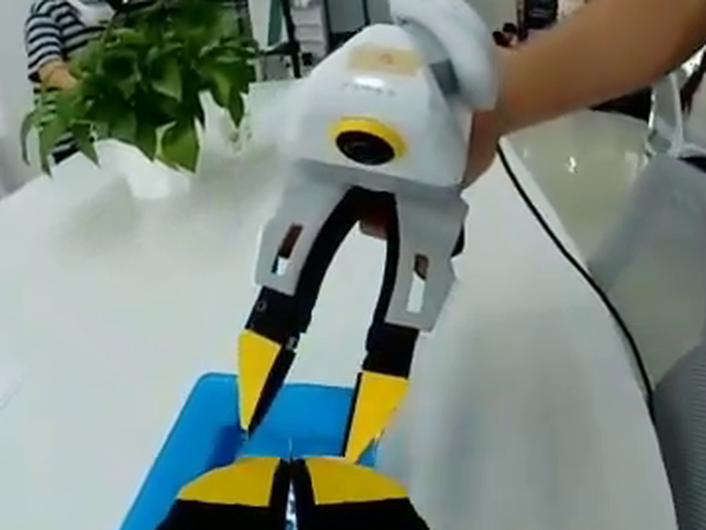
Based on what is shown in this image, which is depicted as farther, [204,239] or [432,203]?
[204,239]

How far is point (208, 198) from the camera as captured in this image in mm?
633

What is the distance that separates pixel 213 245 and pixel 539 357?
1.298ft

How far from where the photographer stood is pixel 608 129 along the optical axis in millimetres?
3876

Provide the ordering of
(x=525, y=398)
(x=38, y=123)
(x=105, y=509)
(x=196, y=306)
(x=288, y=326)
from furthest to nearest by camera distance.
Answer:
(x=38, y=123) → (x=196, y=306) → (x=525, y=398) → (x=105, y=509) → (x=288, y=326)

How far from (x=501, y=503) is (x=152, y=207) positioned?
0.629 meters

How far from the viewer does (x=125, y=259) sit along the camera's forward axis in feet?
1.604

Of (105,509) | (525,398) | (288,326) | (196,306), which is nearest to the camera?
(288,326)

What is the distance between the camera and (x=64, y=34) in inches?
40.37

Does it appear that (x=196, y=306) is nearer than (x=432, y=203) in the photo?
No

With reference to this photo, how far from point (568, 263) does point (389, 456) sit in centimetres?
31.5

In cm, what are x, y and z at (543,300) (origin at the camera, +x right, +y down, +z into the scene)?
(19.4, 3.5, 39.0)

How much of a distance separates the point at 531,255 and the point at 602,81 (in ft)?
0.870

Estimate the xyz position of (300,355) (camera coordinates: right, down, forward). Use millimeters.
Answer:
(-43, 77, 346)

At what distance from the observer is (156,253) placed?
1.627 feet

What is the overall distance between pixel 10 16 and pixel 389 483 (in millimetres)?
3405

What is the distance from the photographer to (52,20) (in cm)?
98.3

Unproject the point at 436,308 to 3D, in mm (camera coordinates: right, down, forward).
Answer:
(38, 19, 184)

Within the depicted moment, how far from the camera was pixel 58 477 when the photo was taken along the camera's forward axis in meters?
0.226

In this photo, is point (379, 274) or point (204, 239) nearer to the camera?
point (379, 274)

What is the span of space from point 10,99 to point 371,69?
3.137 m

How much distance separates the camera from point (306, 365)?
33.6 centimetres

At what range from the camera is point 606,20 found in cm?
19.5
